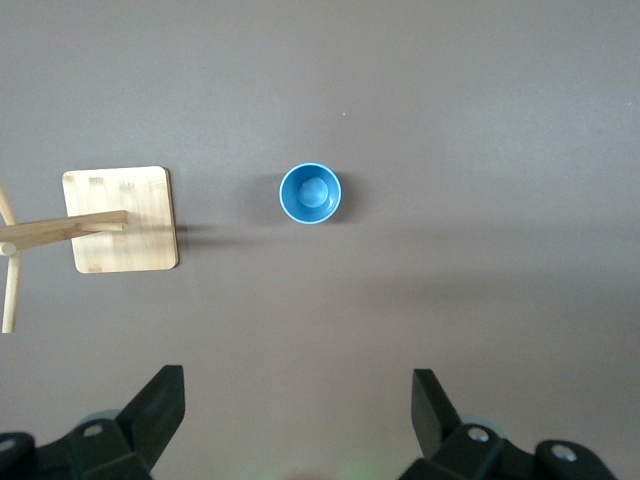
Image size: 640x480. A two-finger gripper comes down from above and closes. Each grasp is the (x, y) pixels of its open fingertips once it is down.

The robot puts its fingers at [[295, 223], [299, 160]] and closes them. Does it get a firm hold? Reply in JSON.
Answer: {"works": true}

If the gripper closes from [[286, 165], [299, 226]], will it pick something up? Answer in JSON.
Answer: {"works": true}

